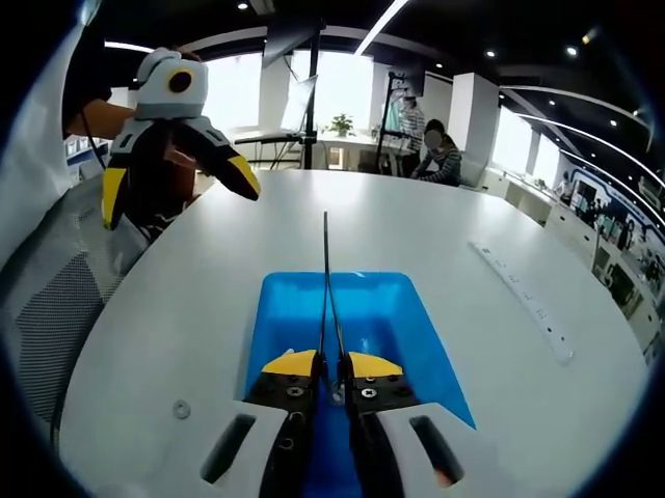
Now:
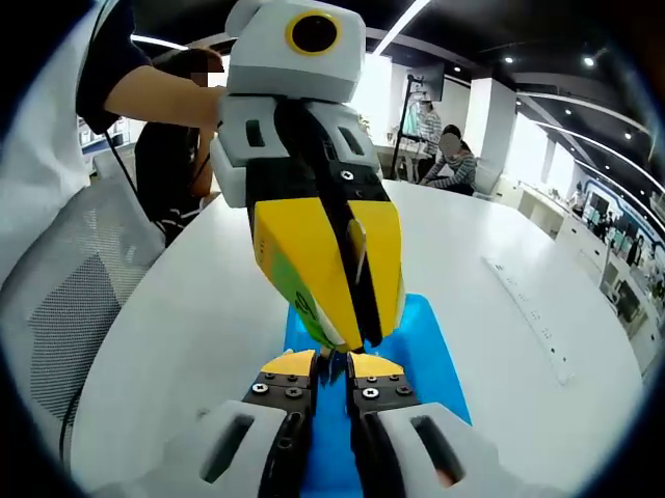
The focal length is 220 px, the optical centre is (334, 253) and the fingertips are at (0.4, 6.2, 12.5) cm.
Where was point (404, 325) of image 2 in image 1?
[387, 307]
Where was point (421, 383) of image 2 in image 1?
[411, 369]
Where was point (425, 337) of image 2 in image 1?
[412, 322]
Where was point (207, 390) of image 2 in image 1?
[188, 384]
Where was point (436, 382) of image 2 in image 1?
[427, 368]
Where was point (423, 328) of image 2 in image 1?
[408, 311]
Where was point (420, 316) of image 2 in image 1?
[403, 298]
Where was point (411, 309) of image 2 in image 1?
[393, 289]
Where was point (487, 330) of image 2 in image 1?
[479, 312]
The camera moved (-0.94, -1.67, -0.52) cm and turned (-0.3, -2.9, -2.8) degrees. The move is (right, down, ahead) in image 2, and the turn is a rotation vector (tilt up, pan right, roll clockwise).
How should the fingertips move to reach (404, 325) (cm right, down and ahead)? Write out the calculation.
Same point in image 1: (387, 307)
Lens distortion: too large to triangulate
Estimated depth ≈ 20.0 cm
Right of the camera ≈ 6.9 cm
Down from the camera ≈ 7.1 cm
Offset = (right, down, depth) - fingertips = (6.9, 7.1, 20.0) - (0.4, 6.2, 12.5) = (6.5, 0.9, 7.5) cm
Between the fingers? no
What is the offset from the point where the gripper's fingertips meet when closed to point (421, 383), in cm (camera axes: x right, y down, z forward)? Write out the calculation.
Same point in image 1: (411, 369)
Lens distortion: too large to triangulate
Estimated depth ≈ 15.4 cm
Right of the camera ≈ 7.5 cm
Down from the camera ≈ 11.2 cm
Offset = (right, down, depth) - fingertips = (7.5, 11.2, 15.4) - (0.4, 6.2, 12.5) = (7.1, 5.0, 2.9) cm
Between the fingers? no
